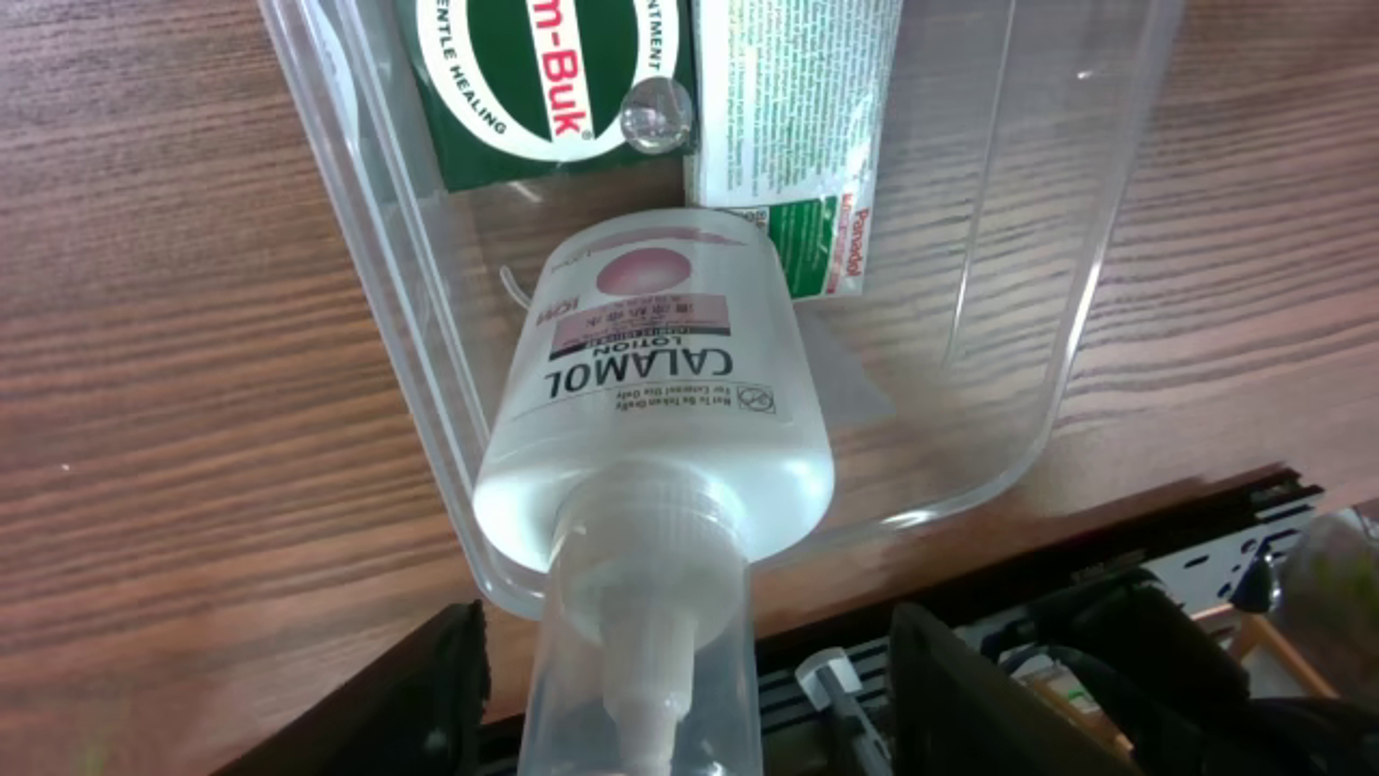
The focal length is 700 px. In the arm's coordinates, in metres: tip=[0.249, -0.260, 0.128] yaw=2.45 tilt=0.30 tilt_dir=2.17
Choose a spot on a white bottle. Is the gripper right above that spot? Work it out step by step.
White bottle: pixel (658, 470)
Spot straight below the gripper: (684, 637)
Offset right in the image ~ 0.002 m
Offset up in the image ~ 0.011 m
Image right, in the arm's axes = (cos(yaw), sin(yaw)) = (cos(2.45), sin(2.45)) = (-0.770, 0.638)
Image up, in the arm's axes = (-sin(yaw), cos(yaw)) = (-0.638, -0.770)
Move = offset right * image right + offset up * image up = 0.002 * (-0.770, 0.638) + 0.011 * (-0.638, -0.770) = (-0.009, -0.007) m
Target = tip + move = (0.249, -0.260) + (-0.009, -0.007) = (0.240, -0.267) m
Length of the move = sqrt((-0.009)**2 + (-0.007)**2) = 0.011 m
Lined up (within 0.02 m)? 0.011 < 0.02, so yes
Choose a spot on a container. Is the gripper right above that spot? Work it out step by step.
Container: pixel (1022, 74)
Spot straight below the gripper: (684, 637)
Offset right in the image ~ 0.150 m
Offset up in the image ~ 0.052 m
Image right, in the arm's axes = (cos(yaw), sin(yaw)) = (cos(2.45), sin(2.45)) = (-0.770, 0.638)
Image up, in the arm's axes = (-sin(yaw), cos(yaw)) = (-0.638, -0.770)
Move = offset right * image right + offset up * image up = 0.150 * (-0.770, 0.638) + 0.052 * (-0.638, -0.770) = (-0.149, 0.056) m
Target = tip + move = (0.249, -0.260) + (-0.149, 0.056) = (0.100, -0.204) m
Length of the move = sqrt((-0.149)**2 + 0.056**2) = 0.159 m
Lined up (within 0.02 m)? 0.159 >= 0.02, so no
